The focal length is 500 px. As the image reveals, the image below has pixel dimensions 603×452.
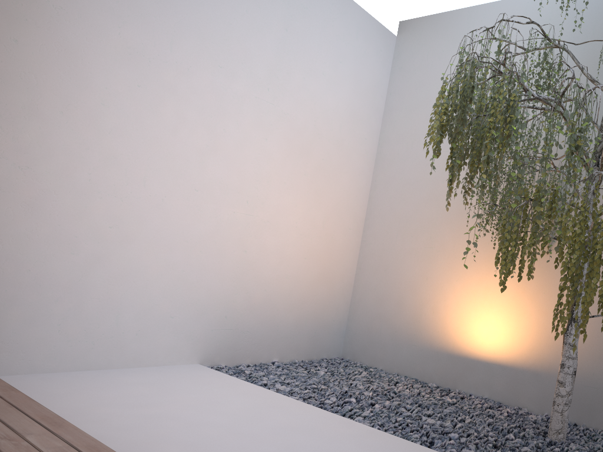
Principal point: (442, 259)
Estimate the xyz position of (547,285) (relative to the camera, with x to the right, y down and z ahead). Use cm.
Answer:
(82, 20, 379)

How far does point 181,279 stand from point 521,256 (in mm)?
2351

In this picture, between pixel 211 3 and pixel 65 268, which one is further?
pixel 211 3

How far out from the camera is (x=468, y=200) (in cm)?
427

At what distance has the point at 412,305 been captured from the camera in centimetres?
444

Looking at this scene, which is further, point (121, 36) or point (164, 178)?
point (164, 178)

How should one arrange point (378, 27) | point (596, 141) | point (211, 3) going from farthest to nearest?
point (378, 27)
point (211, 3)
point (596, 141)

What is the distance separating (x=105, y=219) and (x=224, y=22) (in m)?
1.56

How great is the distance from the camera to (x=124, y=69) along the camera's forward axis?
2949mm

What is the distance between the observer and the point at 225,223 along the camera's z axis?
362cm

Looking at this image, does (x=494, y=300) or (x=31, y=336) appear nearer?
(x=31, y=336)

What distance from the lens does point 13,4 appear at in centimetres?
250

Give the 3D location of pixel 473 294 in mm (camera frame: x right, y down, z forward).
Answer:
(274, 293, 4126)

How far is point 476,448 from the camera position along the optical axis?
106 inches

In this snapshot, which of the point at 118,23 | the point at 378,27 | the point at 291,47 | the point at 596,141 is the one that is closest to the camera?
the point at 596,141

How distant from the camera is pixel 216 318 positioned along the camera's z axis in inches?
143

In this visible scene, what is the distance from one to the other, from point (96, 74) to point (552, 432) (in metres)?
3.44

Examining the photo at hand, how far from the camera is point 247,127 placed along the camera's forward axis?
3.68 meters

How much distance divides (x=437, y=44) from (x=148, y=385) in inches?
145

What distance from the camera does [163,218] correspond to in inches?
128

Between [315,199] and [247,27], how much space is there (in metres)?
1.41

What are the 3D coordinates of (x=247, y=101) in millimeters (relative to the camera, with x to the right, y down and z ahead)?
(-1452, -1165, 3651)

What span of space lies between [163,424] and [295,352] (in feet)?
6.71
